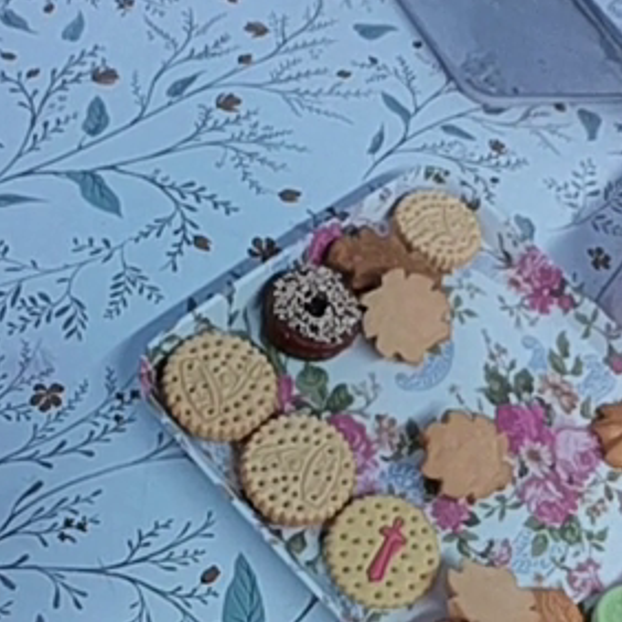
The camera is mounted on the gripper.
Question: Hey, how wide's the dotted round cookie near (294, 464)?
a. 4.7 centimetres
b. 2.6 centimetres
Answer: a

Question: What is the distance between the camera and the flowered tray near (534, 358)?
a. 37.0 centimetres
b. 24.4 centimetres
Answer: a

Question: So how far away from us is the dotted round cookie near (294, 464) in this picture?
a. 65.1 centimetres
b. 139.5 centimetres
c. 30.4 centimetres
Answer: c

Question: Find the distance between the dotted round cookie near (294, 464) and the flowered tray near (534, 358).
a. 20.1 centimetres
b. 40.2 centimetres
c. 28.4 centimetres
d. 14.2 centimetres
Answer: d

